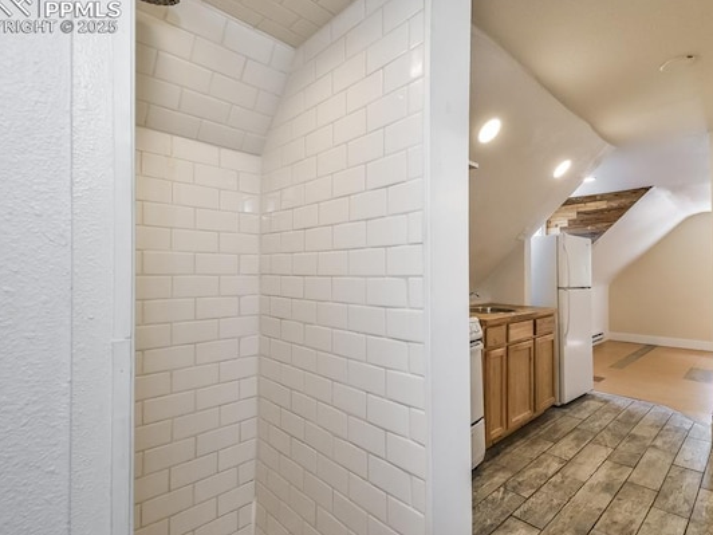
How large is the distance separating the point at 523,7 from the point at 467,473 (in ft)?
6.18

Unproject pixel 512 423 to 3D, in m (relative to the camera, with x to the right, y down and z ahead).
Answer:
(1.23, 1.22, 2.66)

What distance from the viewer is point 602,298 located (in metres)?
6.20

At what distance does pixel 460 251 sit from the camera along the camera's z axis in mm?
1162

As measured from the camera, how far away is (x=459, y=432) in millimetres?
1131

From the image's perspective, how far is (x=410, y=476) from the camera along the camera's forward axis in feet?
3.59

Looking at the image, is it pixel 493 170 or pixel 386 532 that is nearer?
pixel 386 532

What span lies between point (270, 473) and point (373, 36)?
197 cm

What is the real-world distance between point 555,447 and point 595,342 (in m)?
4.39

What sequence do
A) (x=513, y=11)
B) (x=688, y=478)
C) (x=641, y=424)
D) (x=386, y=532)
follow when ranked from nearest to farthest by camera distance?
(x=386, y=532)
(x=513, y=11)
(x=688, y=478)
(x=641, y=424)

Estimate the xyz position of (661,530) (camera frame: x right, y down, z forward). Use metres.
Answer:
(1.55, 1.33, 1.67)

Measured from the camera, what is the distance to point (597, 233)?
4.57 m

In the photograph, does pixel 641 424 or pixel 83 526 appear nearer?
pixel 83 526

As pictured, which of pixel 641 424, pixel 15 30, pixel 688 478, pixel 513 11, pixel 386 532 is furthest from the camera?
pixel 641 424

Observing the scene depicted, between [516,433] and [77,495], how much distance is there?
9.94 feet

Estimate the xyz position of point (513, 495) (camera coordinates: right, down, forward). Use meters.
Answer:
(0.94, 1.35, 2.02)

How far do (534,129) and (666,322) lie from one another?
220 inches

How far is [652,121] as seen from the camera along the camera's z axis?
2.47 meters

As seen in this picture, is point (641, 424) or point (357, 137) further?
point (641, 424)

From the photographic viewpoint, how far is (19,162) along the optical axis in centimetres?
47

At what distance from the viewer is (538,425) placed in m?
2.90

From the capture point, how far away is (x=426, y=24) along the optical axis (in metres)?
1.09

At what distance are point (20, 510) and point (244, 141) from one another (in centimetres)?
168
